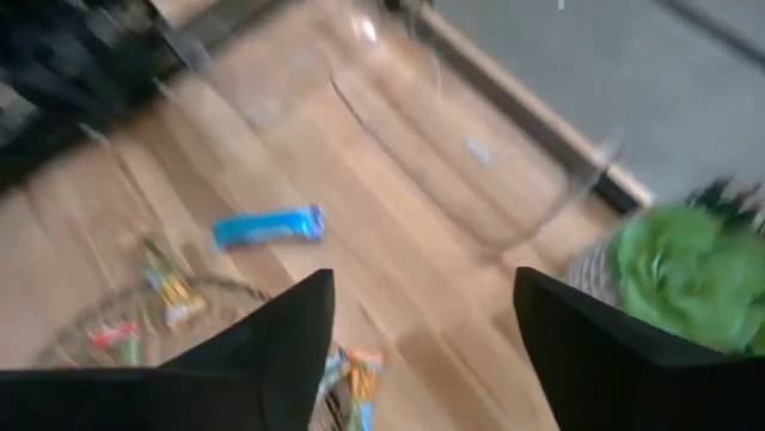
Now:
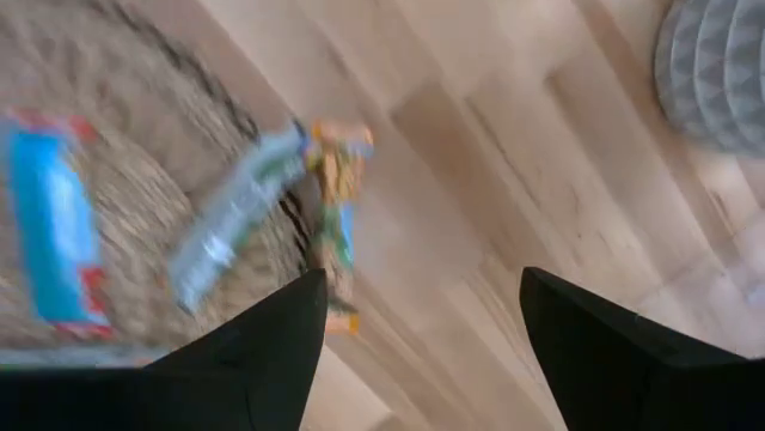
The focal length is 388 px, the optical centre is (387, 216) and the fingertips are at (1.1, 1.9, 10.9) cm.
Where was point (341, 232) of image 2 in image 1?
[362, 425]
